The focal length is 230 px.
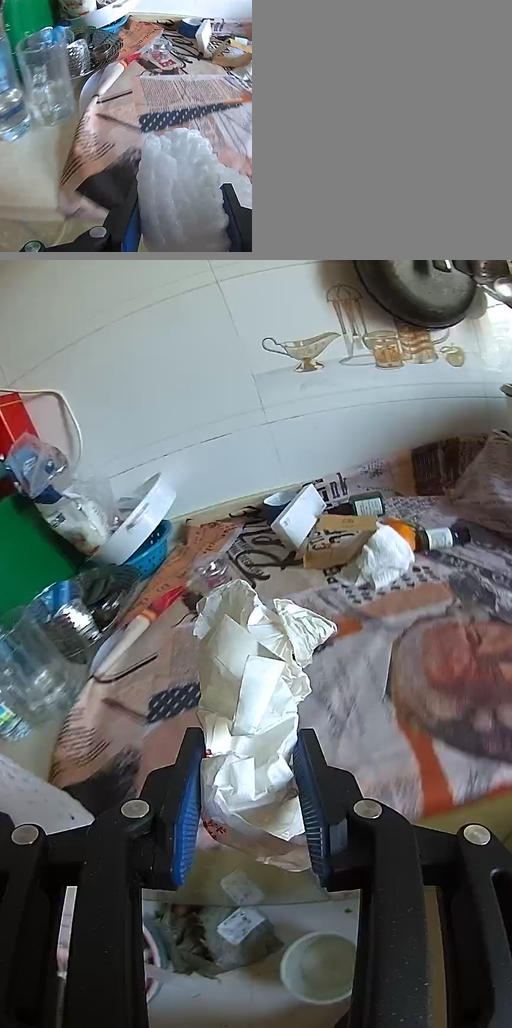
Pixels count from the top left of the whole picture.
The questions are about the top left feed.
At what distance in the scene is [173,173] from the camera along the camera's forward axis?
0.115m

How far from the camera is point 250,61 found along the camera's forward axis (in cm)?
42.6

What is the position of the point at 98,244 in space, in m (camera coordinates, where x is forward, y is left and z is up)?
(0.073, 0.012, -0.042)

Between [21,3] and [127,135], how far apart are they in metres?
0.294

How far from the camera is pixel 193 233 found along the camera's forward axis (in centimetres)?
8.9

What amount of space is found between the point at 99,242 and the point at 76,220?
0.208 m

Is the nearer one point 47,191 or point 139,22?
point 47,191

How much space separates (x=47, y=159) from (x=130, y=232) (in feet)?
0.772

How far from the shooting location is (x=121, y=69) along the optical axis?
40.3cm

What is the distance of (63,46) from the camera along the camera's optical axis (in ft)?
0.942

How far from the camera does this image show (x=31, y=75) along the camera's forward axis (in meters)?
0.279

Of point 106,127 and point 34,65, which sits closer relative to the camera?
point 34,65

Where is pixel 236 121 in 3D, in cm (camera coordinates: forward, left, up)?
(33.9, -17.9, 0.8)

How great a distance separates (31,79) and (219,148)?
0.280m

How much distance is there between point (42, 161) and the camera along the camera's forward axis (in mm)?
293

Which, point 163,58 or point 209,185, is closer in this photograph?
point 209,185

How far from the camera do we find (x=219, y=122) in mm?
337

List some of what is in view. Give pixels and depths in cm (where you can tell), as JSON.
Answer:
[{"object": "white foam net", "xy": [183, 209]}, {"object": "newspaper-covered table", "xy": [118, 142], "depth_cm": 31.2}]
